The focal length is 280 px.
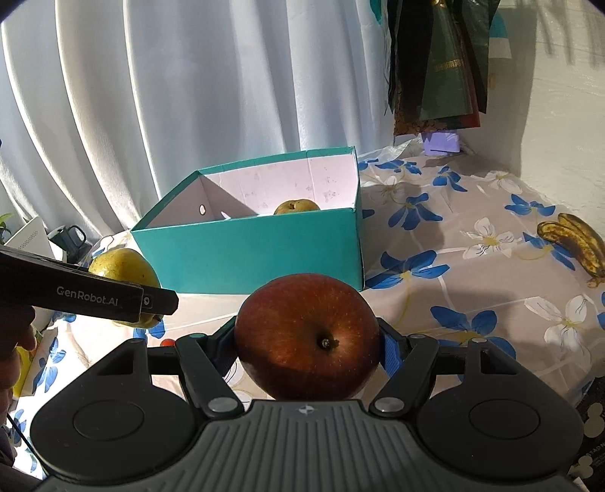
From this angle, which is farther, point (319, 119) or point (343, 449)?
point (319, 119)

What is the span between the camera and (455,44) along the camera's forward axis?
28.5cm

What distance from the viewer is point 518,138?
0.428m

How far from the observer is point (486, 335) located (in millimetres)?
235

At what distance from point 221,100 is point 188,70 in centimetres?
10.1

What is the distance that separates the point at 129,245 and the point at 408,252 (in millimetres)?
557

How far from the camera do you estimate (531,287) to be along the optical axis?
0.261 meters

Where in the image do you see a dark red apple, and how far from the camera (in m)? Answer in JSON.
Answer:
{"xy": [307, 341], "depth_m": 0.098}

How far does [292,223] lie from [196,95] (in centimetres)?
42.8

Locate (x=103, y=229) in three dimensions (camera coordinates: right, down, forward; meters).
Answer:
(-0.521, -0.066, 0.589)

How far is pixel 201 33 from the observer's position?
41.1 cm

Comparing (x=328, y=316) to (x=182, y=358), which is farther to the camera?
(x=328, y=316)

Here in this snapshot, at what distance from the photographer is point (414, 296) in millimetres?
297

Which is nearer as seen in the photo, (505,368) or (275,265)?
(505,368)

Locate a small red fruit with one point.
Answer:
(167, 343)

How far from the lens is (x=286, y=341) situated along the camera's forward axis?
0.318 ft

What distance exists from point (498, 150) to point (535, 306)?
1.414ft

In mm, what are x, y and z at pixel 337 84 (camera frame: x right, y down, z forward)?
(69, -374, 537)

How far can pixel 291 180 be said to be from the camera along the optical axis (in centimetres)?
47.0
